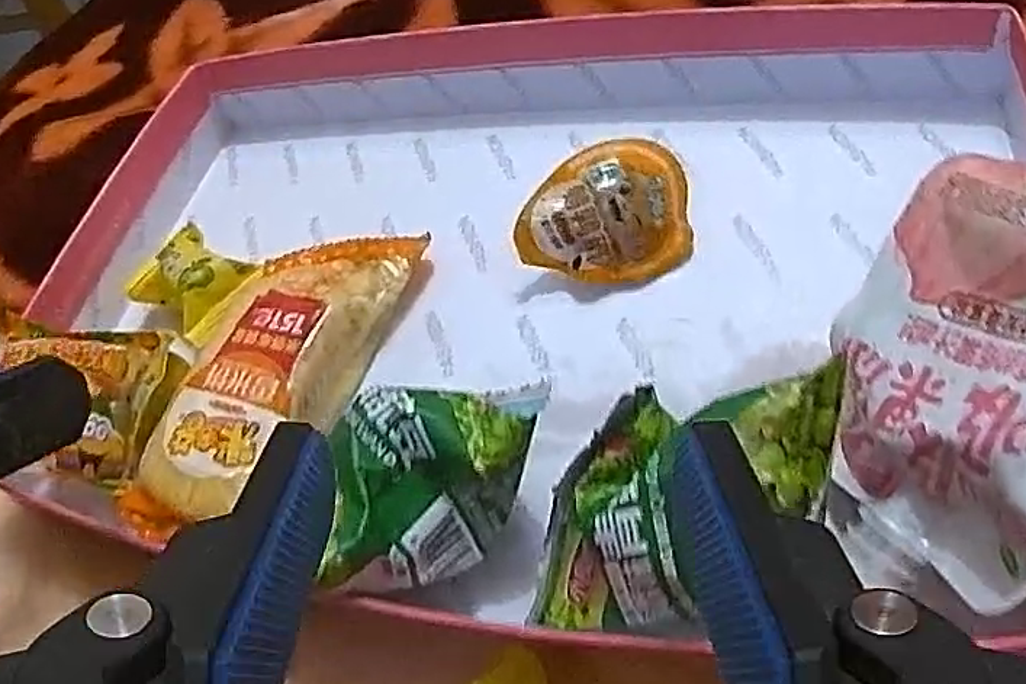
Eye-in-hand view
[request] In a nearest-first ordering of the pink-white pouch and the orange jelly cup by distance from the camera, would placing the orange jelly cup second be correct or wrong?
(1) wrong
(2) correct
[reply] (2)
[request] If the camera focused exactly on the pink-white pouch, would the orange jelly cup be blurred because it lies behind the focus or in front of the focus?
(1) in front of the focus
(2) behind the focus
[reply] (2)
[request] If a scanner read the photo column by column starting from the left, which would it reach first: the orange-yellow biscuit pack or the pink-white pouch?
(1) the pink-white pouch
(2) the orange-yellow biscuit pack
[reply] (2)
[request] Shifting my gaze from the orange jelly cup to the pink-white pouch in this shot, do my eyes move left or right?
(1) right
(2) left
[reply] (1)
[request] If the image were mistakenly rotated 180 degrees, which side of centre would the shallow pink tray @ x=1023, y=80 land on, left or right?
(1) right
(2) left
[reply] (2)
